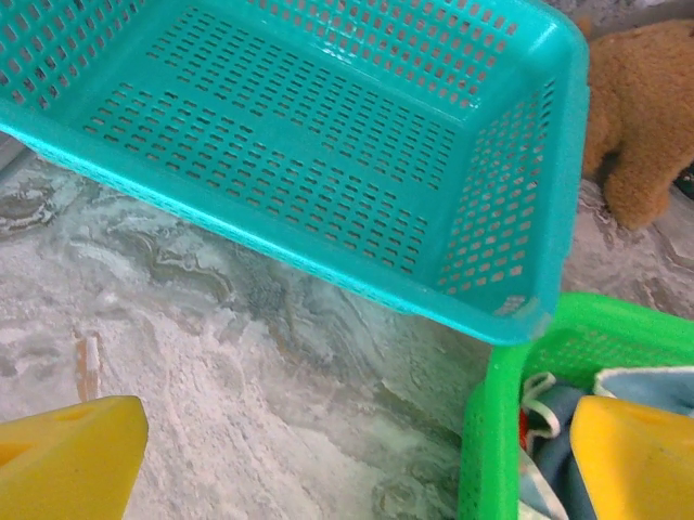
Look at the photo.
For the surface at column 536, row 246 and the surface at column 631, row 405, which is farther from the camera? the surface at column 536, row 246
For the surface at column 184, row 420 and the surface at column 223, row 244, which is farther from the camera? the surface at column 223, row 244
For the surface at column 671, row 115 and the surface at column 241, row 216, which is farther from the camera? the surface at column 671, row 115
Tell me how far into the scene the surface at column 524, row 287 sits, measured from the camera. 0.222 m
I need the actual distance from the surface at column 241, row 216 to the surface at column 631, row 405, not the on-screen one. 0.155 m
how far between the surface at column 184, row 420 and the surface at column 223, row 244 0.114 m
